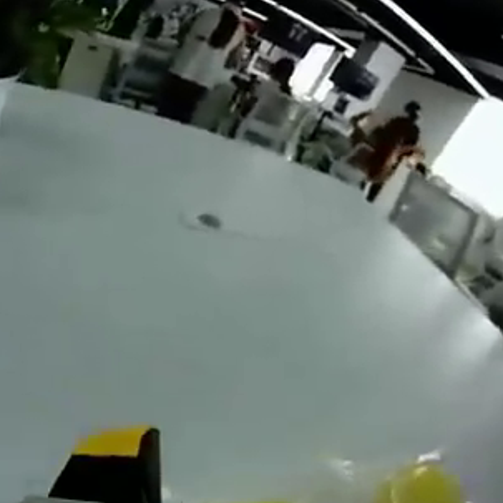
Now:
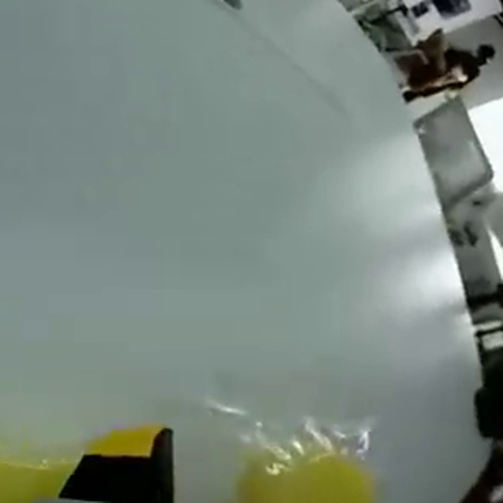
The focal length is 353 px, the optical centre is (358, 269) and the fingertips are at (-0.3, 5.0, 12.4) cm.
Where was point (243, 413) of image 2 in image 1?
[352, 462]
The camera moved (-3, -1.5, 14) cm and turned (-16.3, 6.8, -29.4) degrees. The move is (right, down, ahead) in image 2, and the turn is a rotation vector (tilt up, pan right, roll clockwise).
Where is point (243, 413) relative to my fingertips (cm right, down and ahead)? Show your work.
Same point in image 1: (352, 462)
Lens distortion: too large to triangulate
Depth by eye ≈ 17.8 cm
Right of the camera ≈ -6.5 cm
Down from the camera ≈ 8.0 cm
From the fingertips = (right, down, depth) − fingertips = (-6.5, 8.0, 17.8) − (-0.3, 5.0, 12.4) = (-6.2, 3.0, 5.4) cm
Would the fingertips close on that exact spot? no
